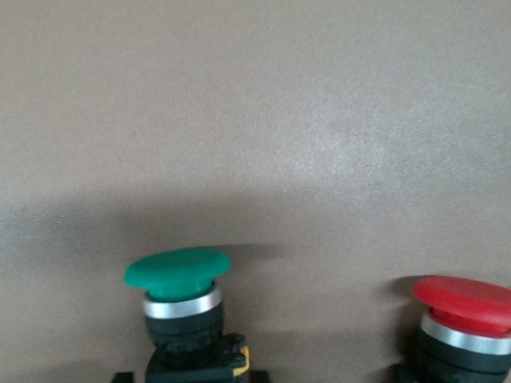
Report the depth value at the green-capped button at pixel 181,274.
[A] 20.2cm
[B] 13.3cm
[C] 30.7cm
B
So how long's the green-capped button at pixel 181,274?
[A] 7.6cm
[B] 3.6cm
[C] 1.7cm
[D] 0.8cm
B
